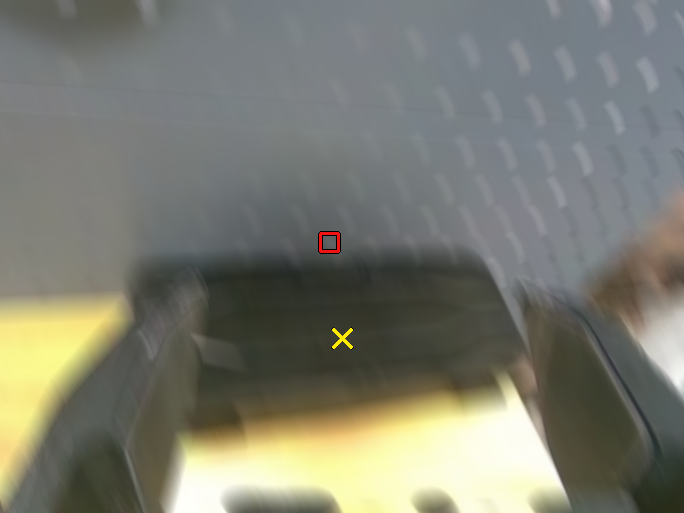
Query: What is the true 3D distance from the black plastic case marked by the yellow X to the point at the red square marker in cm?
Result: 5.2
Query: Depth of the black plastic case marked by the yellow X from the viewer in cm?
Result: 26.6
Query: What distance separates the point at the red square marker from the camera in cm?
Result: 28.8
